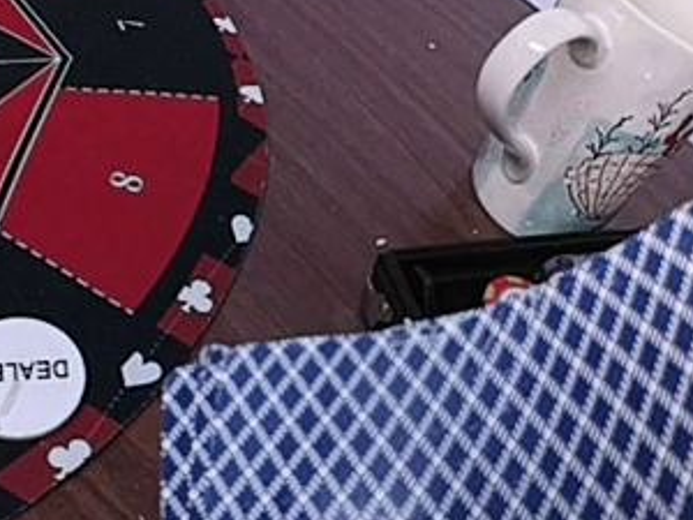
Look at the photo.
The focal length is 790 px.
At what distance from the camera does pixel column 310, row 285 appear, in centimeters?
It's 33 centimeters away.
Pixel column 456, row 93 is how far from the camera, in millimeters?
Depth: 451 millimeters.
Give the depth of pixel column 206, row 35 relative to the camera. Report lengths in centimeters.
41 centimeters, roughly.
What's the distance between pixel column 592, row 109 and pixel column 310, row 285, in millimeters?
roughly 141 millimeters
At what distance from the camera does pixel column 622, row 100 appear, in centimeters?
It's roughly 31 centimeters from the lens.
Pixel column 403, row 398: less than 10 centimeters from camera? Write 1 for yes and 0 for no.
1
